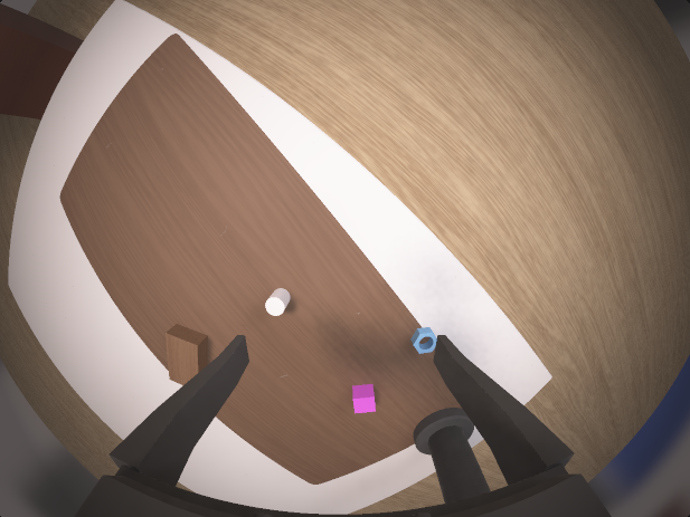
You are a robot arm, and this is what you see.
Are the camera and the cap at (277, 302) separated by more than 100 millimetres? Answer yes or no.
Yes.
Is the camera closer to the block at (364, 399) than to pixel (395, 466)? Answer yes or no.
Yes.
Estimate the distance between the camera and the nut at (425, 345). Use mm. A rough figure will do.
283 millimetres.
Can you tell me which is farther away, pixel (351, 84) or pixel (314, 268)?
Pixel (351, 84).
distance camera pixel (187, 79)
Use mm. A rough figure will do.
226 millimetres.
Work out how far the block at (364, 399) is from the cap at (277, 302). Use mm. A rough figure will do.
150 millimetres.
